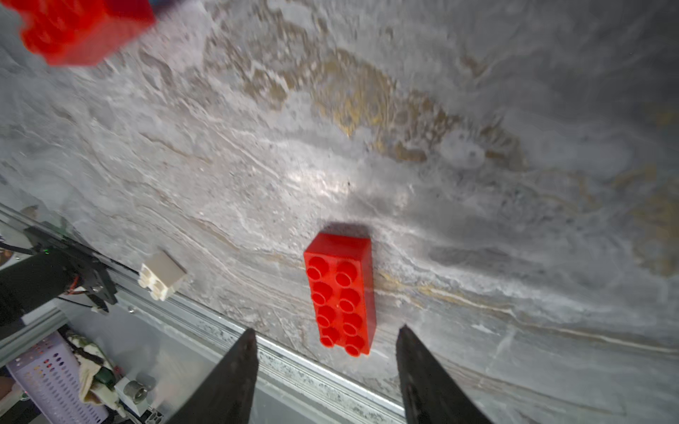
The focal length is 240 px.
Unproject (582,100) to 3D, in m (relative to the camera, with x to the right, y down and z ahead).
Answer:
(0.082, -0.032, 0.076)

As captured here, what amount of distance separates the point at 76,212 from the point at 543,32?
0.406 meters

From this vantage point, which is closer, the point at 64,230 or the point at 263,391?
the point at 263,391

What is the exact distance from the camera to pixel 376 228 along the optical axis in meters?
0.124

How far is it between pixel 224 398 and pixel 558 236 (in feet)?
0.423

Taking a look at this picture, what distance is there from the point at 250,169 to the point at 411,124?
9.2cm

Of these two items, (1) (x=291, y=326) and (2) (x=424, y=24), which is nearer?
(2) (x=424, y=24)

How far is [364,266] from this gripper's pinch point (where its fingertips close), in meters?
0.037

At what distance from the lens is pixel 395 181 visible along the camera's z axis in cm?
11.0

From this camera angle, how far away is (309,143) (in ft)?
0.390

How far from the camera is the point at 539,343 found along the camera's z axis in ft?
0.375

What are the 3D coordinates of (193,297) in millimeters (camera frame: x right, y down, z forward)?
(-138, 85, 241)

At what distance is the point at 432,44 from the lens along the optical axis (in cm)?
8.5

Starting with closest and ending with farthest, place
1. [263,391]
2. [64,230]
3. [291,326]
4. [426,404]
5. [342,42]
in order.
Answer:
1. [426,404]
2. [342,42]
3. [291,326]
4. [263,391]
5. [64,230]

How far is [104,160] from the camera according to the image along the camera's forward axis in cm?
19.7

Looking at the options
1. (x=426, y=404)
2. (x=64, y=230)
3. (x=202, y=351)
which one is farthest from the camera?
(x=64, y=230)

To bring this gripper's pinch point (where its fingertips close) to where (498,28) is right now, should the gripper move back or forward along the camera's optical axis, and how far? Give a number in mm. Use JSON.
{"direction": "back", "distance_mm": 18}

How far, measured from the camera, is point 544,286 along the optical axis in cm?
10.3

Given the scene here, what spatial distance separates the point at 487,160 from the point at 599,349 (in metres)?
0.096

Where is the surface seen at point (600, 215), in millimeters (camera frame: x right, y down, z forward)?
(99, 3, 86)

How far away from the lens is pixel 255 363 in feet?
0.303

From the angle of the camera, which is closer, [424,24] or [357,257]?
[424,24]

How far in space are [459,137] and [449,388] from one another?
79 millimetres

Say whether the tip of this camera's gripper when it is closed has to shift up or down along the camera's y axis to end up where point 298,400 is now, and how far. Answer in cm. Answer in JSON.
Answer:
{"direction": "down", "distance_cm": 12.8}

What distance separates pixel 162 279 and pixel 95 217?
0.117m

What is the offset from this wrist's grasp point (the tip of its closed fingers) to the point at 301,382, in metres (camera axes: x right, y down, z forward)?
(-0.026, 0.100, 0.124)

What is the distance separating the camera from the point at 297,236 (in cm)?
14.7
